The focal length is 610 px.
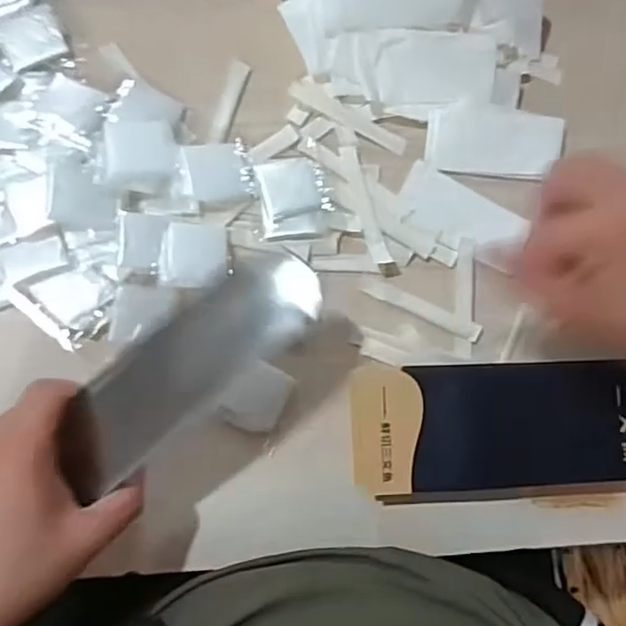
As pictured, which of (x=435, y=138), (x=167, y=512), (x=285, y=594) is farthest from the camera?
(x=435, y=138)

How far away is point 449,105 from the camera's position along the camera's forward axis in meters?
0.431

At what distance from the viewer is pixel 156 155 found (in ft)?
1.370

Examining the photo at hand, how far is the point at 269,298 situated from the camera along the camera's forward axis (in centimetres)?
41.2

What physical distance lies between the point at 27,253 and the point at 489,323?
0.308 metres

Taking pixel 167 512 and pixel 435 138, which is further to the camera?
pixel 435 138

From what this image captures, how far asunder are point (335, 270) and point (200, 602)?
0.734ft

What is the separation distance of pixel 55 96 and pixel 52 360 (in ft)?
0.581

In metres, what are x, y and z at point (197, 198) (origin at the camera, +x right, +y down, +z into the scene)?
(-0.076, -0.077, 0.418)

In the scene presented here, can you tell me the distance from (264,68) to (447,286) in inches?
7.97

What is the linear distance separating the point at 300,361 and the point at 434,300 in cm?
10.3

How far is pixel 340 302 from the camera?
41.9 centimetres

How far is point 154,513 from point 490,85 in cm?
37.3

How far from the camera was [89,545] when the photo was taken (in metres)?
0.326

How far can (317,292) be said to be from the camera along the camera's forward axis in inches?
16.44

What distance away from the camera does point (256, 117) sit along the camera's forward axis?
43.6 centimetres

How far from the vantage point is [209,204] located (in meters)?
0.417

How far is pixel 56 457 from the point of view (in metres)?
0.330

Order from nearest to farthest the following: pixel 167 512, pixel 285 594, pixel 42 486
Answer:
1. pixel 42 486
2. pixel 285 594
3. pixel 167 512

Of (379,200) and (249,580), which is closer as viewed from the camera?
(249,580)

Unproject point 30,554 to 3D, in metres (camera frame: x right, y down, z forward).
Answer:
(-0.136, 0.118, 0.305)

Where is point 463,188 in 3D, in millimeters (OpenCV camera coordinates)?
(110, -91, 435)
